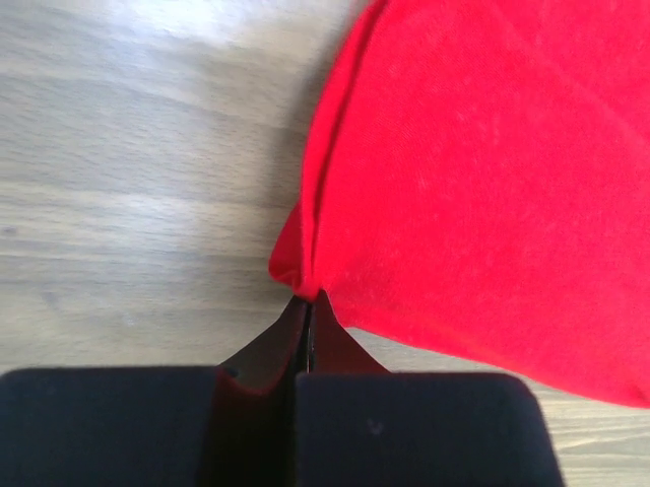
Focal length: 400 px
pixel (x=585, y=383) range from camera (inches): 7.9
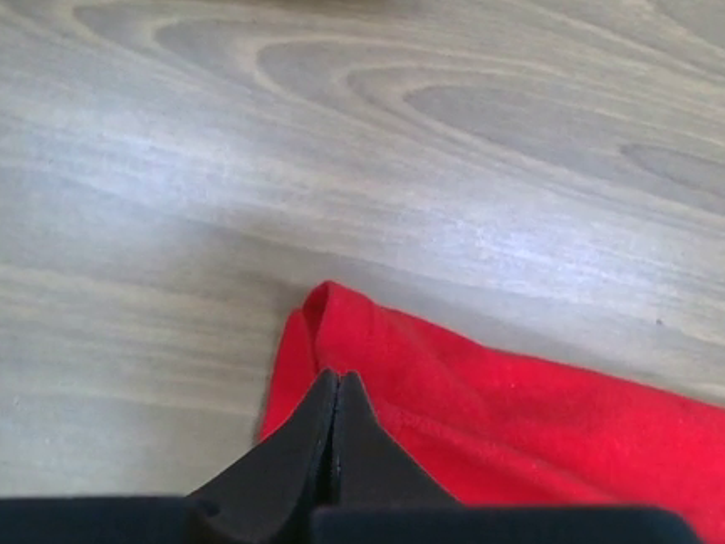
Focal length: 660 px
pixel (x=168, y=103) range from camera (inches): 9.3
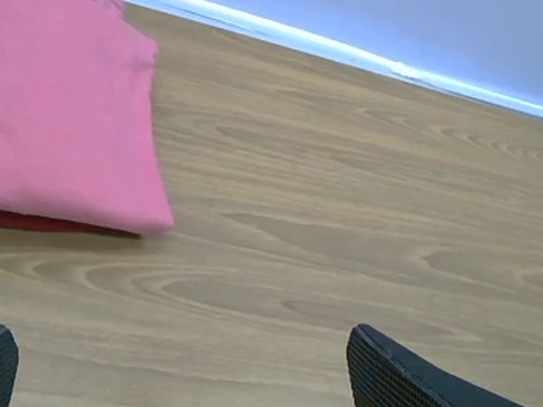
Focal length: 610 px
pixel (x=206, y=359) range from camera (inches): 16.4
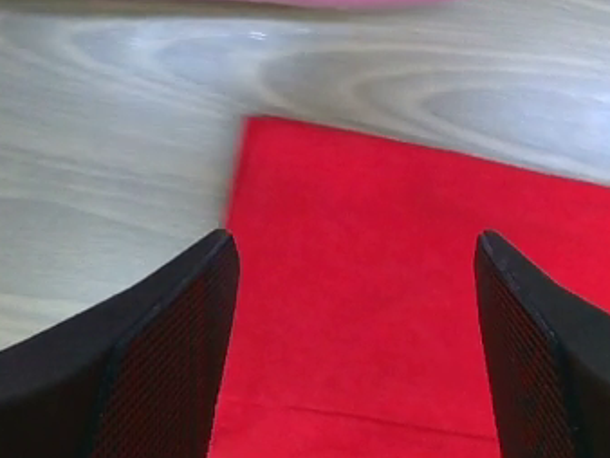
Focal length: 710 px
pixel (x=6, y=258) range from camera (inches): 10.0
